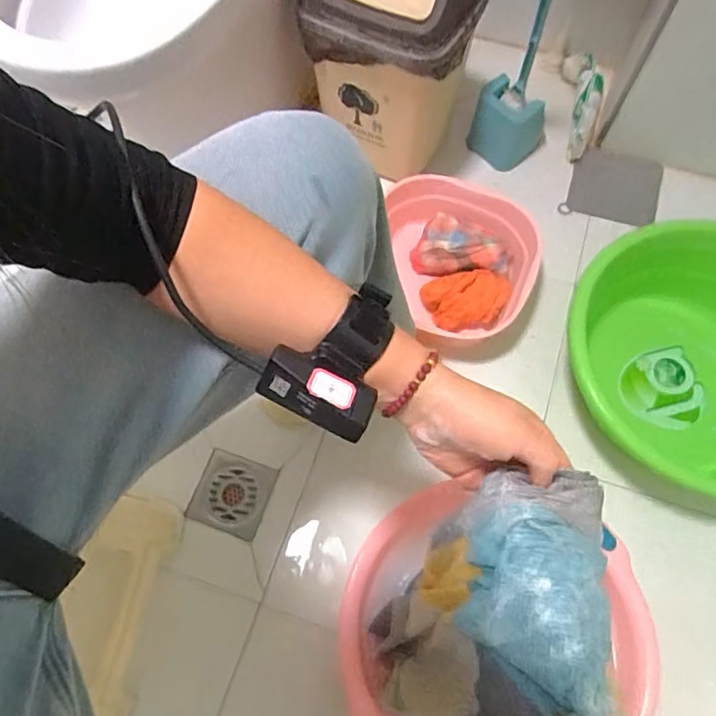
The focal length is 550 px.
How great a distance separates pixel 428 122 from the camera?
2.721 ft

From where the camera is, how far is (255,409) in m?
0.818

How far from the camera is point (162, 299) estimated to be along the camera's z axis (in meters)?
0.352

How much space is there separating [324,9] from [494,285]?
445 mm

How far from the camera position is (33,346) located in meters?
0.384

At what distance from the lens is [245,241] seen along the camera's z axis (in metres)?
0.331

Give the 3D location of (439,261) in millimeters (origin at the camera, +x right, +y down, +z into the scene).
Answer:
(129, -152, 871)

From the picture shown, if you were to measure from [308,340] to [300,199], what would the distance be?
0.335ft

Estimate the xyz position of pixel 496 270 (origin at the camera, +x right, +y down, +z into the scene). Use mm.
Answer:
(214, -135, 853)

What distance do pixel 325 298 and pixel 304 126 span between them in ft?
0.455

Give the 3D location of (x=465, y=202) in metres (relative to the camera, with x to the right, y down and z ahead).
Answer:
(0.175, -0.251, 0.896)

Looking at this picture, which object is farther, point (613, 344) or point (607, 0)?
point (607, 0)

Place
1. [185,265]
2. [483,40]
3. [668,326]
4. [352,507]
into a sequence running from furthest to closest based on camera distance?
[483,40] → [668,326] → [352,507] → [185,265]

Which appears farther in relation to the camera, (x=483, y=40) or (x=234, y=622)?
(x=483, y=40)

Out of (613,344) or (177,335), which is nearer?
(177,335)

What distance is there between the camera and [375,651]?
616mm

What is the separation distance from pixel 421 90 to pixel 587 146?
1.332ft

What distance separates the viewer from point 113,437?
388mm

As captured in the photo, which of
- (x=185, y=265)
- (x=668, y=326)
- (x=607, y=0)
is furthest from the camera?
(x=607, y=0)

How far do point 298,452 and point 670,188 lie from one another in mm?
832

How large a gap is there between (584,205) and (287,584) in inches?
35.01

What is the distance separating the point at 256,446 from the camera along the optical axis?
80.4 centimetres

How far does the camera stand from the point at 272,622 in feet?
2.315
